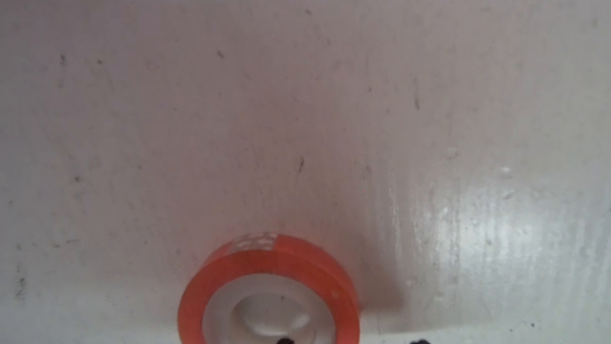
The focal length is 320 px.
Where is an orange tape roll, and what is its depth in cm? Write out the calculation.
Position in the image: (268, 288)
Edge pixels: (178, 309), (359, 322)
Span in pixels = √((359 - 178)² + (322 - 309)²) = 181 px
Real span ≈ 5.5 cm
Depth = focal length × real span / span in pixels = 320 × 5.5 / 181 = 9.7 cm
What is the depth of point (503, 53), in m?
0.077
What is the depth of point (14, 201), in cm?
9.0
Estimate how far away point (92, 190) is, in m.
0.089
